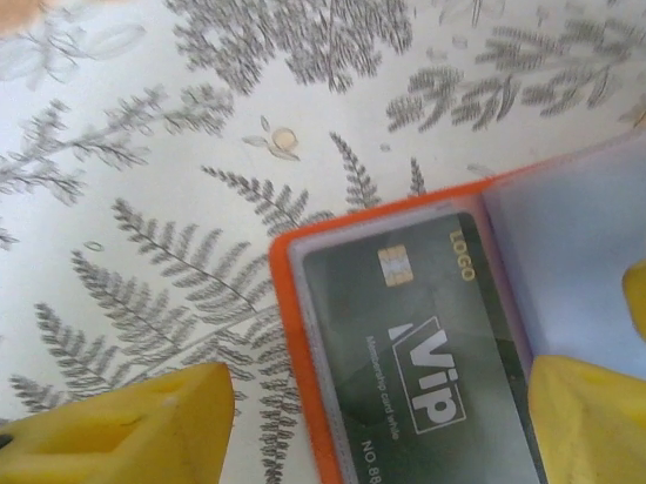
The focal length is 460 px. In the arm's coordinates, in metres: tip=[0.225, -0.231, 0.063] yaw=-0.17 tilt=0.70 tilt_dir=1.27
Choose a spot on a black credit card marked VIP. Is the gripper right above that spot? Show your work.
Black credit card marked VIP: pixel (429, 368)
Where the gripper would land: (366, 366)
Gap right in the image ≈ 0.018 m
Gap up in the image ≈ -0.001 m
Image right, in the arm's axes = (cos(yaw), sin(yaw)) = (cos(-0.17), sin(-0.17)) = (0.986, -0.169)
Image up, in the arm's axes = (-sin(yaw), cos(yaw)) = (0.169, 0.986)
Move = gap right × image right + gap up × image up = 0.018 × (0.986, -0.169) + (-0.001) × (0.169, 0.986) = (0.018, -0.004) m
New position = tip + move = (0.225, -0.231) + (0.018, -0.004) = (0.243, -0.235) m
Length of the move = √(0.018² + (-0.004)²) = 0.018 m
Lined up (within 0.02 m)? 0.018 < 0.02, so yes
